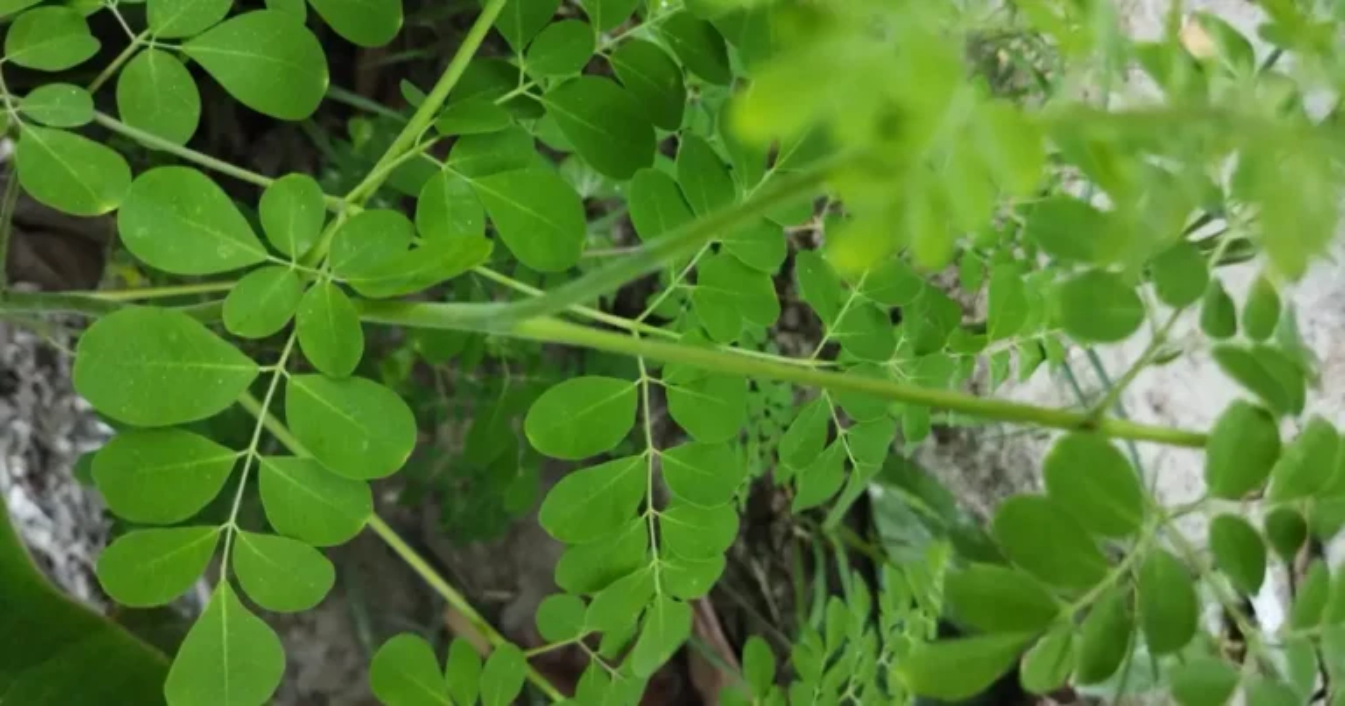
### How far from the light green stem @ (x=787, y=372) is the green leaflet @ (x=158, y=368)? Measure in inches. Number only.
3.0

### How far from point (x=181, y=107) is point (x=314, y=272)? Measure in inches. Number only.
1.4

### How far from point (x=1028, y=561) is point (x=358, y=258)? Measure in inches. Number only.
3.5

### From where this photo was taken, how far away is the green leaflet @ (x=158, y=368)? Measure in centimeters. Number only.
19.0

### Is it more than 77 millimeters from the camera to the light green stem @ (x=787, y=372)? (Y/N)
Y

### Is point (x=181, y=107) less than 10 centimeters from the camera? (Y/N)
N

